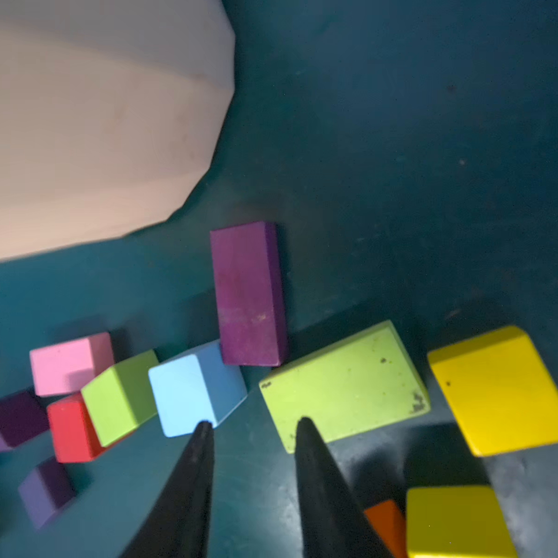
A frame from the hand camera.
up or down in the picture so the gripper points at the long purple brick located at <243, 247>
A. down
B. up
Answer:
B
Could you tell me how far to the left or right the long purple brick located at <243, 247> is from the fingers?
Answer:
left by 0.3 centimetres
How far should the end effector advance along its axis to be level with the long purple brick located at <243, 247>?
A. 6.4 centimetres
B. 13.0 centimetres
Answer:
A
